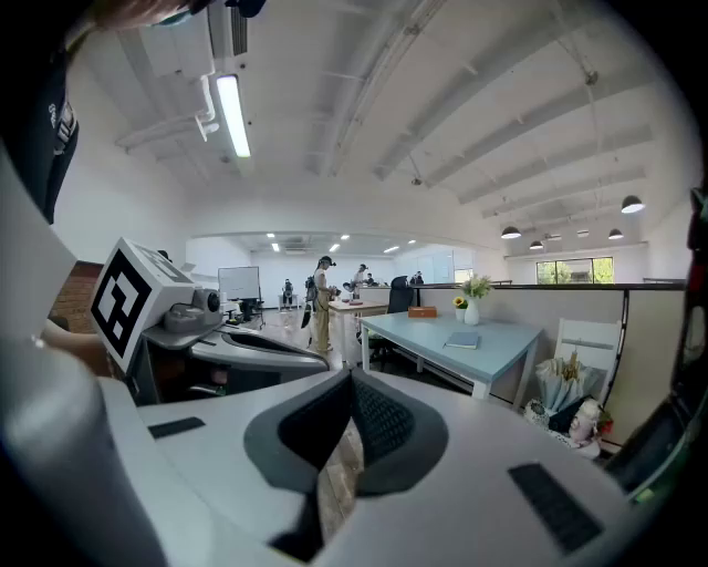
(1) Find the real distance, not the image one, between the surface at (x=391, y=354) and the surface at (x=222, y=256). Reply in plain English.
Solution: I'd say 15.4 ft.
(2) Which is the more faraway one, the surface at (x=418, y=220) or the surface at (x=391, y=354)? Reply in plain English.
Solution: the surface at (x=418, y=220)
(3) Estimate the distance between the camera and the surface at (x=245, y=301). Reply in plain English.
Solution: The depth is 12.8 ft.
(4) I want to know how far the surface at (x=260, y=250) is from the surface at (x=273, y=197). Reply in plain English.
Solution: Straight line: 8.7 ft.
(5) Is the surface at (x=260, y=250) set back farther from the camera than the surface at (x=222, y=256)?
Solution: Yes
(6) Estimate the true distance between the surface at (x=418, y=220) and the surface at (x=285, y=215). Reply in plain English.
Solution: It comes to 10.0 ft.
